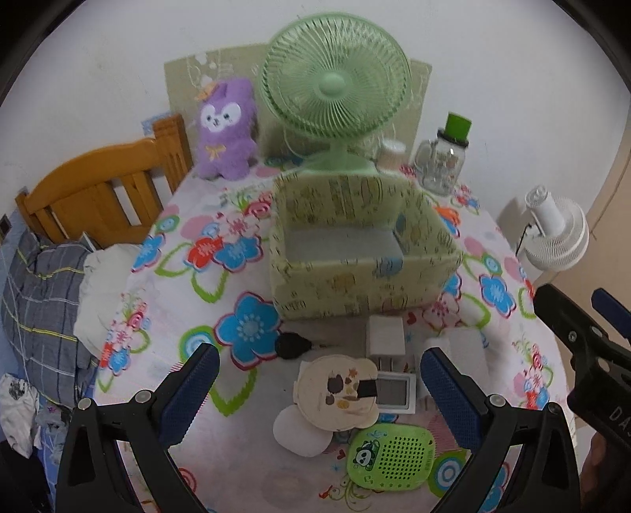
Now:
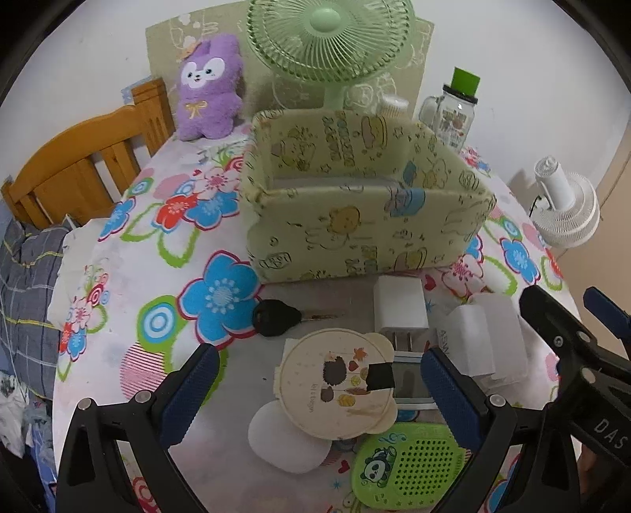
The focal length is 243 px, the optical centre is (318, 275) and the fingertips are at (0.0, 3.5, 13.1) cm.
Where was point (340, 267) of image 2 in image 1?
[341, 309]
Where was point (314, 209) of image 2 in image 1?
[323, 276]
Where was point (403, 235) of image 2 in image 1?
[387, 287]
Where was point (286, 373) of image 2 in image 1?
[302, 385]
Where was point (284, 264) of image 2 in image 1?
[299, 308]
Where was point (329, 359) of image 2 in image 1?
[331, 376]
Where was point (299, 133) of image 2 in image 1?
[309, 193]
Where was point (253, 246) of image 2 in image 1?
[278, 296]
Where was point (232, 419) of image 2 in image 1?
[259, 419]
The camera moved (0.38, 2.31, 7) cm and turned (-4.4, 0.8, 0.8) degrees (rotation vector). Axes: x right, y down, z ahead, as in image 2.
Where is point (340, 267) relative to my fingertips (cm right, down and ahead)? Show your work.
Same point in image 1: (341, 309)
Lens distortion: small
Corrected for the turn = (341, 309) rotated by (4.4, -0.8, -0.8) degrees = (338, 290)
Parallax in y = 290 - 267 = 23 px
Pixels from centre = 290 - 275 = 15 px
Depth = (focal length * move down - pixels from centre * move ahead) / parallax = (243 * 2.31 - 15 * 7) / 23 = (561.33 - 105) / 23 = 456.33 / 23 = 19.8 cm
Right of the camera = (x - centre x) * depth / focal length = (340 - 318) * 19.8 / 243 = 1.8 cm
Down from the camera = (y - centre y) * depth / focal length = (267 - 275) * 19.8 / 243 = -0.7 cm
From the fingertips = (right, down, depth) - fingertips = (1.8, -0.7, 19.8) - (0.0, 3.5, 13.1) = (1.8, -4.2, 6.7) cm
If I closed now, would that point be between the fingertips? no
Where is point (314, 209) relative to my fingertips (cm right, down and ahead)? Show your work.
Same point in image 1: (323, 276)
Lens distortion: small
Corrected for the turn = (323, 276) rotated by (4.4, -0.8, -0.8) degrees = (319, 257)
Parallax in y = 257 - 209 = 48 px
Pixels from centre = 257 - 275 = -18 px
Depth = (focal length * move down - pixels from centre * move ahead) / parallax = (243 * 2.31 - (-18) * 7) / 48 = (561.33 - (-126)) / 48 = 687.33 / 48 = 14.3 cm
Right of the camera = (x - centre x) * depth / focal length = (314 - 318) * 14.3 / 243 = -0.2 cm
Down from the camera = (y - centre y) * depth / focal length = (209 - 275) * 14.3 / 243 = -3.9 cm
From the fingertips = (right, down, depth) - fingertips = (-0.2, -3.9, 14.3) - (0.0, 3.5, 13.1) = (-0.2, -7.4, 1.2) cm
If I closed now, would that point be between the fingertips? no
